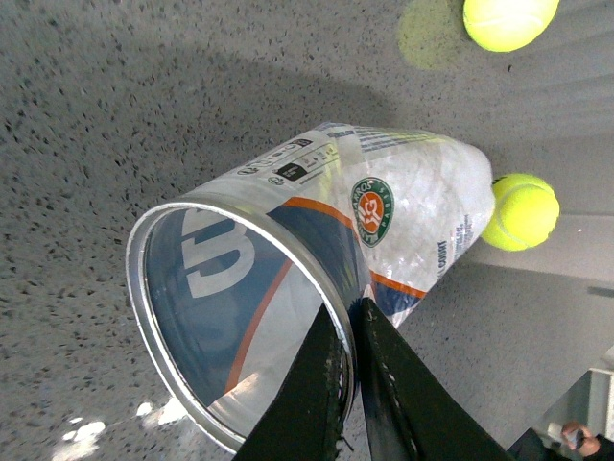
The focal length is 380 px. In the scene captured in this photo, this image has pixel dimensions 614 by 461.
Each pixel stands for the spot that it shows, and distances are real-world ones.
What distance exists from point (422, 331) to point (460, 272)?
7.3 cm

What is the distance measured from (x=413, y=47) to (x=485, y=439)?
28.0cm

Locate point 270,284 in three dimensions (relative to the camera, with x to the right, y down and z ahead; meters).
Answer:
(-0.014, 0.018, 0.146)

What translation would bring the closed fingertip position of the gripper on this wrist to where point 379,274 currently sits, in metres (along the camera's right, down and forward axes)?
(0.017, -0.008, 0.036)

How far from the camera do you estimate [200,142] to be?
17.4 centimetres

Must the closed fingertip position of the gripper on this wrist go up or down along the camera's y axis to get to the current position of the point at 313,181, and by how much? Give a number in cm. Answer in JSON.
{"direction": "up", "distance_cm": 3.8}

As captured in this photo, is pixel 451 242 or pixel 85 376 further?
pixel 451 242

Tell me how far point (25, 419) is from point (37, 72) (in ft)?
0.405

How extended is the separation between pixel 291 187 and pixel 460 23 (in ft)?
0.983

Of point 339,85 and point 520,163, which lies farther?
point 520,163

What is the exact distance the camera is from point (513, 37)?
29.3 centimetres

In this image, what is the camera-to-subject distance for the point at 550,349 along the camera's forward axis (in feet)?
1.786

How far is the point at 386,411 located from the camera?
2.67 inches

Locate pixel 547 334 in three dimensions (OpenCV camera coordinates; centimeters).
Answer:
(33.6, 13.7, 53.0)

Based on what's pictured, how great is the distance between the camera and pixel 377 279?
0.445 feet

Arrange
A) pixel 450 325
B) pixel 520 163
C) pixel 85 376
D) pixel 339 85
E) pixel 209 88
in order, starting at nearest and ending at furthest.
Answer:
pixel 85 376
pixel 209 88
pixel 339 85
pixel 450 325
pixel 520 163

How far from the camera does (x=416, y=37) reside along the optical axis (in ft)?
0.921

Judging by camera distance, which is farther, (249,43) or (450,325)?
(450,325)

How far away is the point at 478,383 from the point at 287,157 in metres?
0.372

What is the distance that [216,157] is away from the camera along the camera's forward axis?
0.180m

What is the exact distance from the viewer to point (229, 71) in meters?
0.182

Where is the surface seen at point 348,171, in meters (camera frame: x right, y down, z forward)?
(0.015, -0.023, 0.135)

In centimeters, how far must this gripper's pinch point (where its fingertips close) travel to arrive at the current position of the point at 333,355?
2.5

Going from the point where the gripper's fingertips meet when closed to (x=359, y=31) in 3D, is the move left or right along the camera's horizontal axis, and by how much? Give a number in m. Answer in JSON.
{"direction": "right", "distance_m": 0.024}

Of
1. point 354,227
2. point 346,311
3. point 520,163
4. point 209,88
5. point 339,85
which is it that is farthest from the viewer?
point 520,163

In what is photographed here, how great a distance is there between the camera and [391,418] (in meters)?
0.065

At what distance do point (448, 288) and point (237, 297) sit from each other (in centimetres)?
24.6
